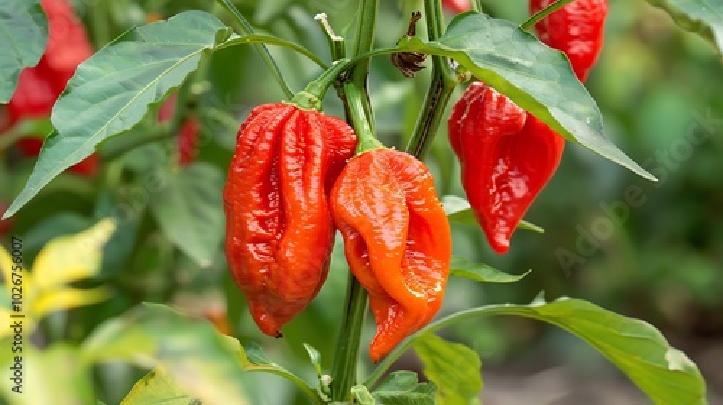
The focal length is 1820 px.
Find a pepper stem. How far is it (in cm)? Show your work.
Location: (318, 87)
Edge pixels: (300, 107), (347, 60)
Size in the image = sqrt((347 - 300)^2 + (107 - 60)^2) = 66 px
Real size: about 2.1 cm
Distance from the camera = focal length * real size / size in the image = 1820 * 2.1 / 66 = 57.9 cm
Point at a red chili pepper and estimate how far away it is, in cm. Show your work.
Location: (282, 207)
Edge pixels: (268, 331), (294, 106)
Size in the image = sqrt((294 - 268)^2 + (331 - 106)^2) = 226 px
Real size: about 7.1 cm
Distance from the camera = focal length * real size / size in the image = 1820 * 7.1 / 226 = 57.2 cm
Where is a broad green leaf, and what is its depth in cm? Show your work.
Location: (527, 78)
Edge pixels: (451, 23), (651, 177)
Size in the image = sqrt((651 - 451)^2 + (177 - 23)^2) = 252 px
Real size: about 7.4 cm
Distance from the camera = focal length * real size / size in the image = 1820 * 7.4 / 252 = 53.4 cm
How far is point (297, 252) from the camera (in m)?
0.56
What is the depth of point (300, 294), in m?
0.56
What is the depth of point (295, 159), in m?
0.57
